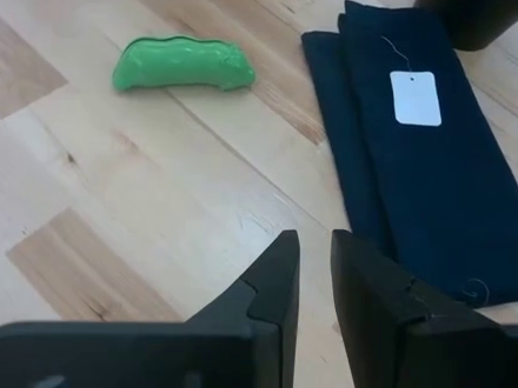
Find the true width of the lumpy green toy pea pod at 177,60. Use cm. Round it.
3
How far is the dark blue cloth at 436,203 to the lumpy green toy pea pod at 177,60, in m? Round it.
0.19
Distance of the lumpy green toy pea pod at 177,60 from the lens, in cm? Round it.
25
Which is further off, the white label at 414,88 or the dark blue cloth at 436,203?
white label
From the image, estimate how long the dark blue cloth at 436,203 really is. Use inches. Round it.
9
